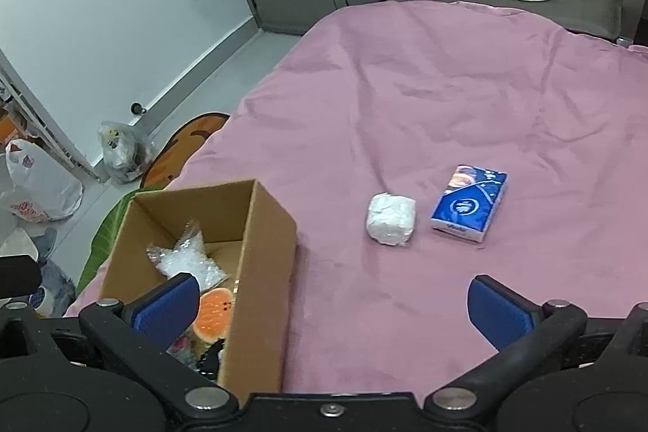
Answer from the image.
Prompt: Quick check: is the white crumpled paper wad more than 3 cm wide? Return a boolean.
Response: true

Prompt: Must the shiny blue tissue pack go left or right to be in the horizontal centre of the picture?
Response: left

